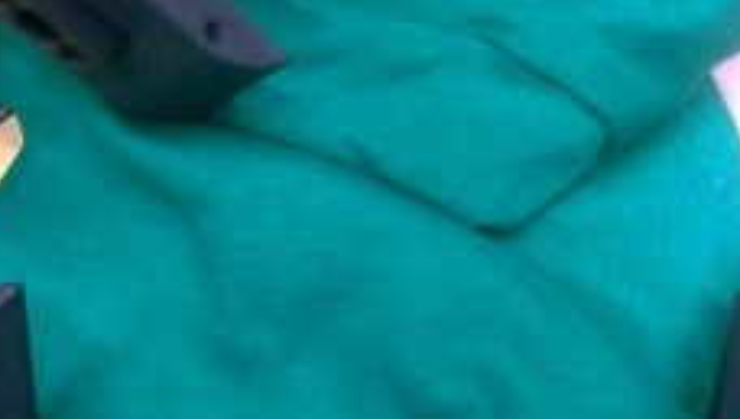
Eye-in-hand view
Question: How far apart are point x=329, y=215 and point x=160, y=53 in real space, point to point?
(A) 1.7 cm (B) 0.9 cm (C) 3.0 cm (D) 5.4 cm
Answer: C

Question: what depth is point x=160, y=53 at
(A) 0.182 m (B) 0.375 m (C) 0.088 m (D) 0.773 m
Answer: C

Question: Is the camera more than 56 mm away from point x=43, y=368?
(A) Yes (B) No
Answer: A

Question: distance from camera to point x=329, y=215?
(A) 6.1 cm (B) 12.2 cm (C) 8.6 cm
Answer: C

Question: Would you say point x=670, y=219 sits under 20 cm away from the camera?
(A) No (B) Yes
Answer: B

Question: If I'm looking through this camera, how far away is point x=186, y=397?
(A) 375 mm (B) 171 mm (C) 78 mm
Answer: C

